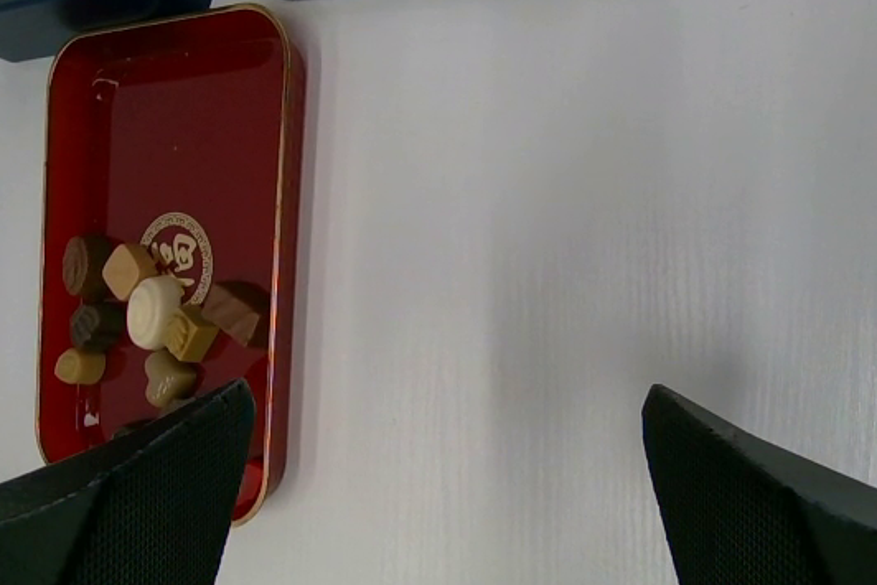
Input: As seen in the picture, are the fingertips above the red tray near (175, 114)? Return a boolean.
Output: False
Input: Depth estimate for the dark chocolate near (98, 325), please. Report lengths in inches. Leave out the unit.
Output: 13.2
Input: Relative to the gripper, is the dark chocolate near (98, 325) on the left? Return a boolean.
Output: True
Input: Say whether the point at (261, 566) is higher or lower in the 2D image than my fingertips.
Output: Lower
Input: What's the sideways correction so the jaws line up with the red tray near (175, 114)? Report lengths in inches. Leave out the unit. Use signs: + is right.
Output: -5.7
